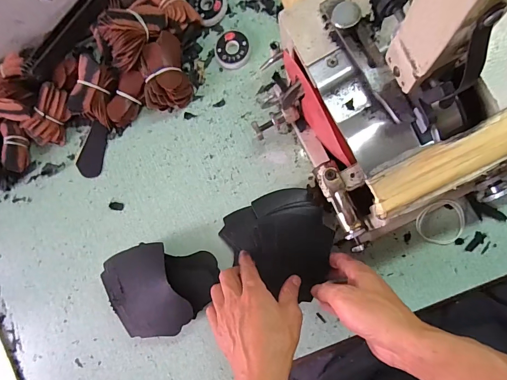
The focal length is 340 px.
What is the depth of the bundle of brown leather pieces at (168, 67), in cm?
45.9
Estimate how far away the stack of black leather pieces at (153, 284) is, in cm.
45.1
